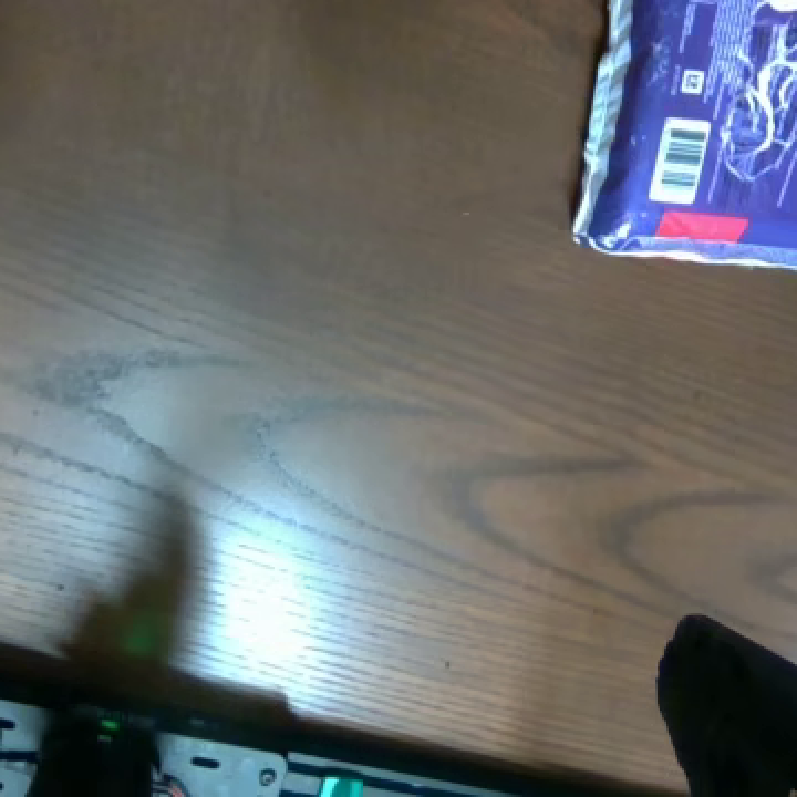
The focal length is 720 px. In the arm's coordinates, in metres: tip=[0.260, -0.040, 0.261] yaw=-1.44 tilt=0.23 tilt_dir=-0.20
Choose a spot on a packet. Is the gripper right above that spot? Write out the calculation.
Packet: pixel (756, 89)
Spot straight below the gripper: (271, 338)
Offset right in the picture ≈ 0.202 m
Offset up in the picture ≈ 0.113 m
Picture right, in the arm's axes = (cos(yaw), sin(yaw)) = (cos(-1.44), sin(-1.44)) = (0.130, -0.991)
Picture up, in the arm's axes = (-sin(yaw), cos(yaw)) = (0.991, 0.130)
Move = offset right · picture right + offset up · picture up = 0.202 · (0.130, -0.991) + 0.113 · (0.991, 0.130) = (0.138, -0.185) m
Goal = tip + move = (0.260, -0.040) + (0.138, -0.185) = (0.398, -0.225) m
Distance to move = √(0.138² + (-0.185)²) = 0.231 m
Lined up (within 0.02 m)? 0.231 ≥ 0.02, so no
